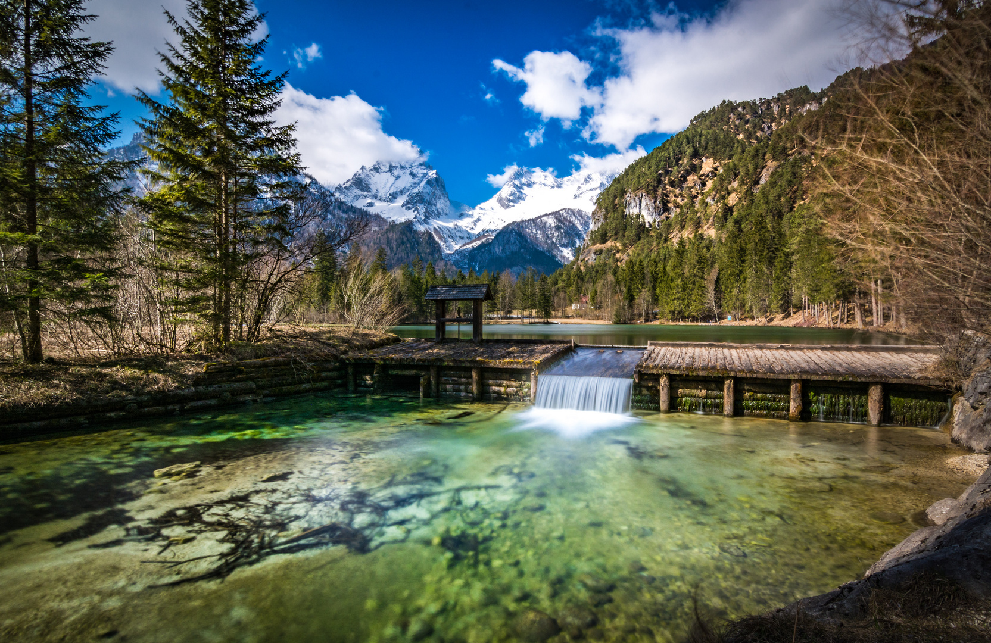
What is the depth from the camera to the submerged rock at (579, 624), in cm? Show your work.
Edge pixels: (559, 612), (582, 634)
Real size parallel to the image plane ≈ 29.9 cm
Size in the image = √((582 - 559)² + (634 - 612)²) = 32 px
Focal length ≈ 390 px
Distance = focal length · real size / size in the image = 390 · 29.9 / 32 = 364.4 cm
